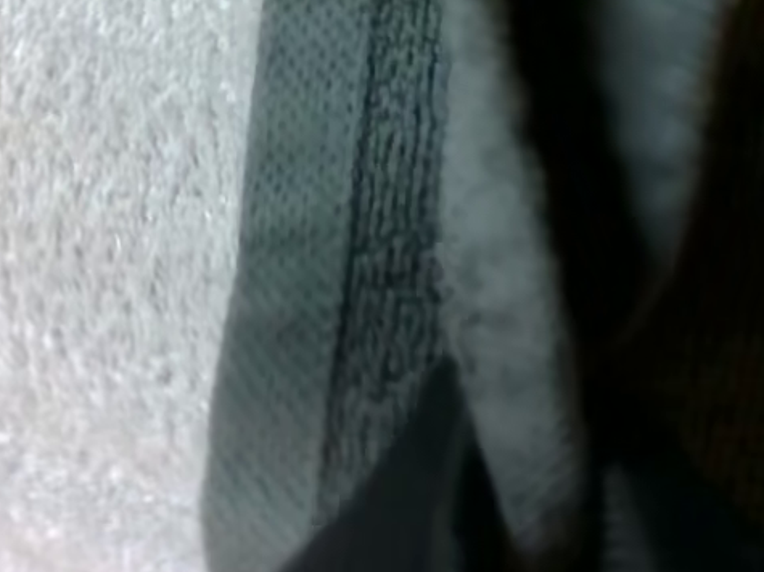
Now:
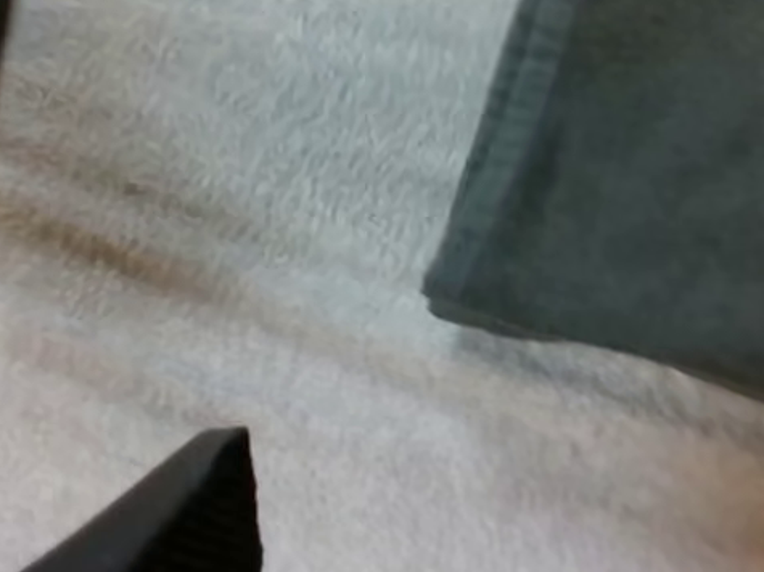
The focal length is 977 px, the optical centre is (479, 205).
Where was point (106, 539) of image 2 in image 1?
on the gripper
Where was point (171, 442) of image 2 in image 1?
out of view
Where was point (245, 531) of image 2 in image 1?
on the gripper
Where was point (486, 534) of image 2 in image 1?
out of view
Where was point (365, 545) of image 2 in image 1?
out of view
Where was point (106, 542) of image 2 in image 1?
on the gripper
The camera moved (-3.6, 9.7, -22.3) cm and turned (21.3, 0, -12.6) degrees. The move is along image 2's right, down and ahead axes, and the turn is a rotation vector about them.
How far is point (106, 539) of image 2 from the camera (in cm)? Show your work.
Same point in image 1: it moves with the camera, so can't triangulate
Depth by eye ≈ 8.3 cm
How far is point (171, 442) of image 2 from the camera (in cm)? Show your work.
Same point in image 1: out of view, so can't triangulate
Depth by eye ≈ 30.7 cm
